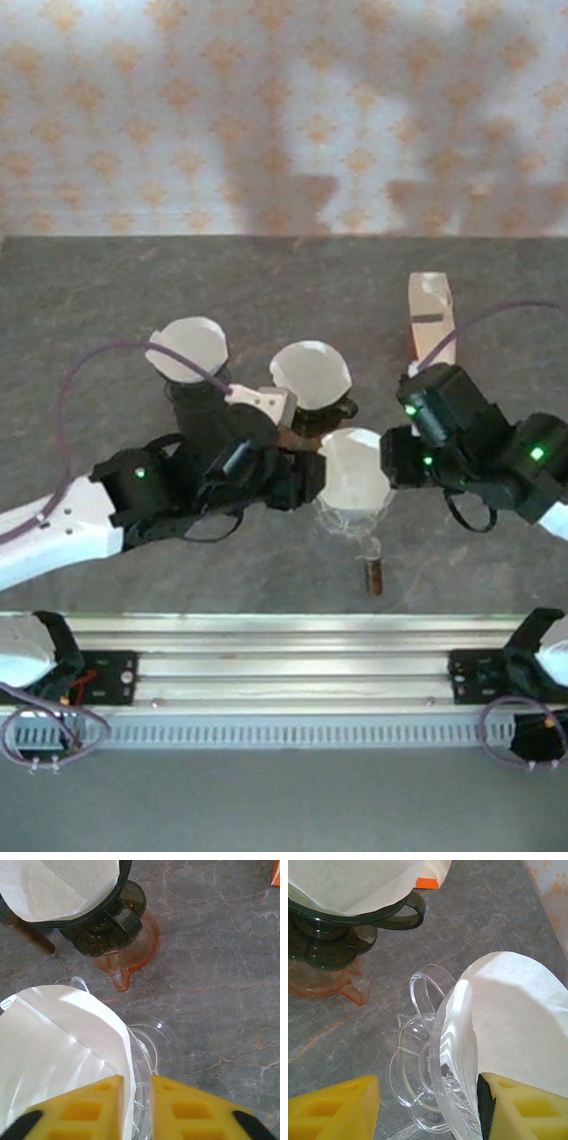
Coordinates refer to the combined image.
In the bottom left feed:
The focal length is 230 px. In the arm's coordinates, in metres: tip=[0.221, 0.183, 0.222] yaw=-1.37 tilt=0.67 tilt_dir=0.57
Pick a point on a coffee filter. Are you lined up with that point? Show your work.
Coffee filter: pixel (58, 1043)
Going straight down, the gripper lands at: (181, 1052)
Gap right in the picture ≈ -0.063 m
Gap up in the picture ≈ 0.016 m
Picture right, in the arm's axes = (cos(yaw), sin(yaw)) = (cos(-1.37), sin(-1.37)) = (0.199, -0.980)
Picture up, in the arm's axes = (-sin(yaw), cos(yaw)) = (0.980, 0.199)
Move = gap right × picture right + gap up × picture up = -0.063 × (0.199, -0.980) + 0.016 × (0.980, 0.199) = (0.003, 0.065) m
New position = tip + move = (0.221, 0.183) + (0.003, 0.065) = (0.224, 0.248) m
Distance to move = √(0.003² + 0.065²) = 0.065 m
Lined up (within 0.02 m)? 0.065 ≥ 0.02, so no
